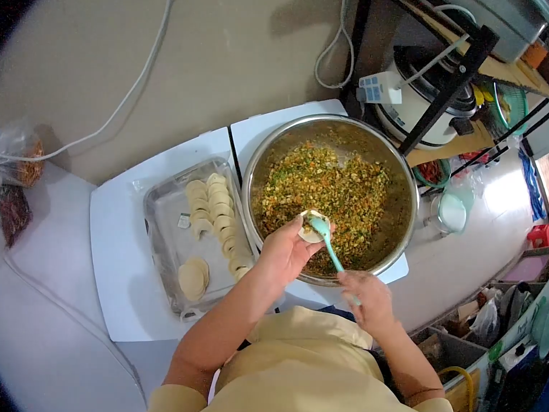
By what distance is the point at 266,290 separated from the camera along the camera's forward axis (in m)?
0.30

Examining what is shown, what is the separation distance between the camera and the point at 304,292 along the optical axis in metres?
0.46

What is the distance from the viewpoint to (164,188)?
534 millimetres

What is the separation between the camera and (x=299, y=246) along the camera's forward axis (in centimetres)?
35.7

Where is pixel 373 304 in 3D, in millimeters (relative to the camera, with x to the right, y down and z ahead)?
(139, 139, 268)

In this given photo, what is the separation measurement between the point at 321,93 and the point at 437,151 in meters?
0.40

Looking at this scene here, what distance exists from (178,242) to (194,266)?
0.08m

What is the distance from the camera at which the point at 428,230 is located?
125.4cm

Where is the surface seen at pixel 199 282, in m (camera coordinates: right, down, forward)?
(-0.182, 0.179, 0.484)

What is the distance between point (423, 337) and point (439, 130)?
1127 mm

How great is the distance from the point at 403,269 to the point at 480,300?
51.58 inches

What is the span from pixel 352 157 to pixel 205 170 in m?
0.37

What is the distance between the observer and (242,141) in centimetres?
58.5

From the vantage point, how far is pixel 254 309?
30.2 cm

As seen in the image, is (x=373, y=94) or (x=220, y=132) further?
(x=220, y=132)

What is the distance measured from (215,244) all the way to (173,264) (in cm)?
12.9

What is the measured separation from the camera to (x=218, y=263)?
49.9cm

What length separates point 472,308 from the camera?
86.7 centimetres

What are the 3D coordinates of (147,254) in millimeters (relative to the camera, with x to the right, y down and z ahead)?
(-323, 116, 481)
